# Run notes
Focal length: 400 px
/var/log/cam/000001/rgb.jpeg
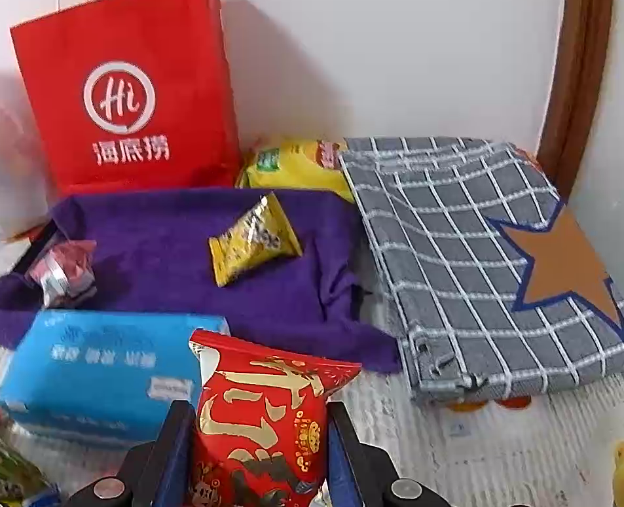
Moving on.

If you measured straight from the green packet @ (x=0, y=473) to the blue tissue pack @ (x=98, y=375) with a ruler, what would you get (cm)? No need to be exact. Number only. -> 10
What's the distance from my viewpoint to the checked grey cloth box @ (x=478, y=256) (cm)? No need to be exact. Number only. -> 38
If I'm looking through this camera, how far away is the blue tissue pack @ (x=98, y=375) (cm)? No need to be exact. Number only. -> 21
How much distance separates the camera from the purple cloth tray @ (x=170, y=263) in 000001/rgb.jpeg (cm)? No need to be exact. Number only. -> 39
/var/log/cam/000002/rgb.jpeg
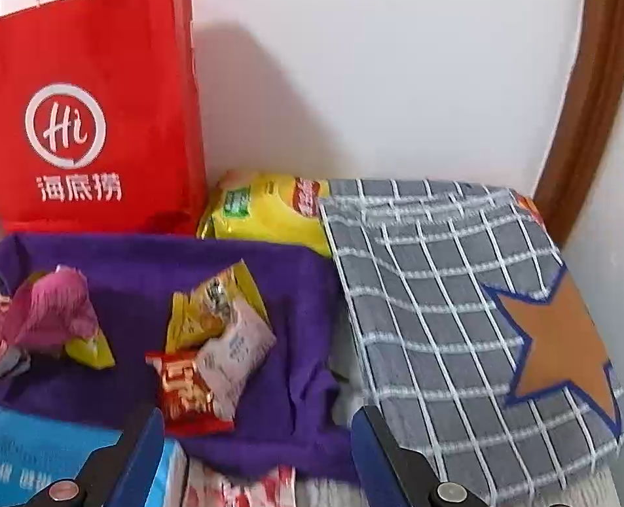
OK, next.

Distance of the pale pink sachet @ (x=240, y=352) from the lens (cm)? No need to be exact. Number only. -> 28
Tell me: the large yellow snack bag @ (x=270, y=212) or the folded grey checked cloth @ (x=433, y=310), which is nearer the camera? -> folded grey checked cloth
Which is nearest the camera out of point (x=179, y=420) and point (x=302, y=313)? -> point (x=179, y=420)
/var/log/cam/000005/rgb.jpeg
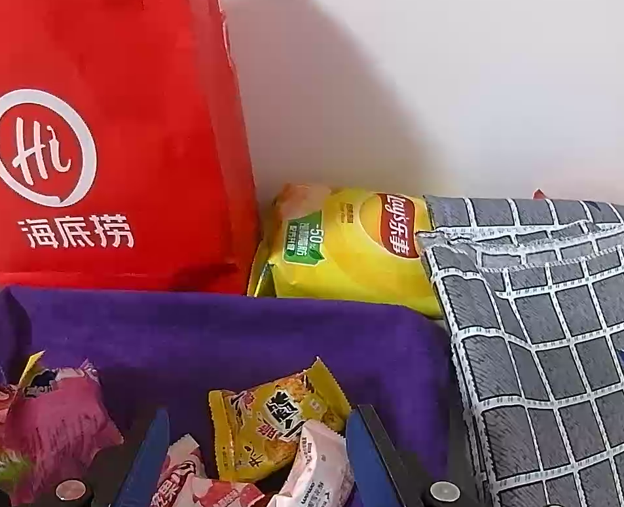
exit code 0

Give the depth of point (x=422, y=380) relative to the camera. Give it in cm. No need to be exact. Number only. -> 22
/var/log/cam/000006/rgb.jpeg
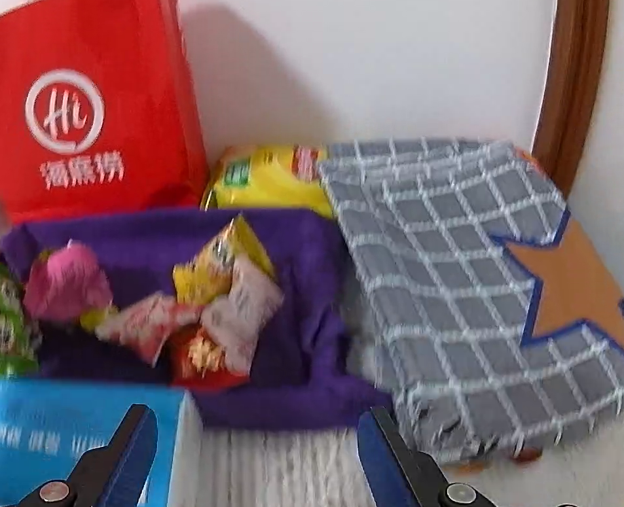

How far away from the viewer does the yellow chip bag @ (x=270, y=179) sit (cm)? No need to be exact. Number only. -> 41
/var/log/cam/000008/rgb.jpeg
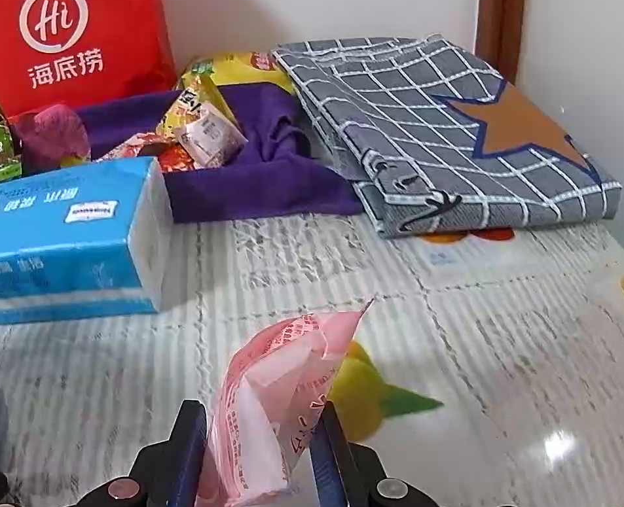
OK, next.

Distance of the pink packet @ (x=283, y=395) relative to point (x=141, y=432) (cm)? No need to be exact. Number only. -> 10
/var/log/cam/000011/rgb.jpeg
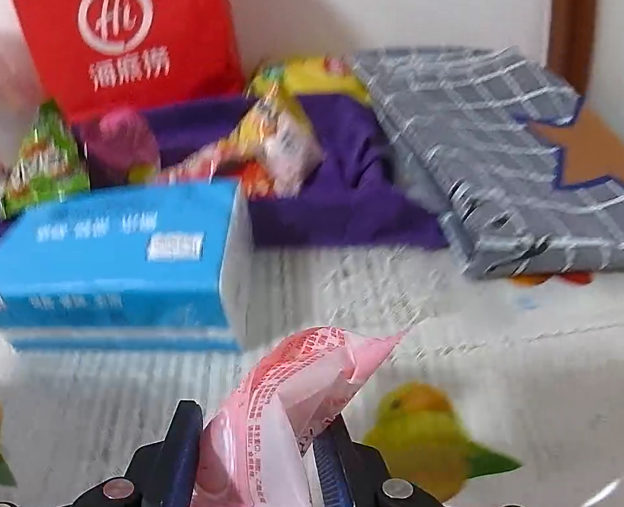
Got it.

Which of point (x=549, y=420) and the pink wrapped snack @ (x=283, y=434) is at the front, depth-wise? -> pink wrapped snack @ (x=283, y=434)
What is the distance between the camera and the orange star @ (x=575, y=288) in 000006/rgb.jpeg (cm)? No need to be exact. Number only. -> 31
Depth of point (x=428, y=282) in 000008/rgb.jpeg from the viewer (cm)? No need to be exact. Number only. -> 23
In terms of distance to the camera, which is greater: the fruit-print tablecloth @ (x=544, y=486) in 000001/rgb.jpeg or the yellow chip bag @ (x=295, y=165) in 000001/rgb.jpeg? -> yellow chip bag
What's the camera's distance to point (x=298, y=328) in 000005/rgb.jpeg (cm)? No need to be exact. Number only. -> 26
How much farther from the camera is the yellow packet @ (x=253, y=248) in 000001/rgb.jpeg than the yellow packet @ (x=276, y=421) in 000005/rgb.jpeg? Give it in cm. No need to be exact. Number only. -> 17
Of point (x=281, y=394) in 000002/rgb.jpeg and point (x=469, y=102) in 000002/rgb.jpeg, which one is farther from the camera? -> point (x=469, y=102) in 000002/rgb.jpeg
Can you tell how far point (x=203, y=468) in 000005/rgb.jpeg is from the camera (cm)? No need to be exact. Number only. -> 20
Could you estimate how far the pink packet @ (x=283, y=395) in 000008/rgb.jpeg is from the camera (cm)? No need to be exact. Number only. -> 9
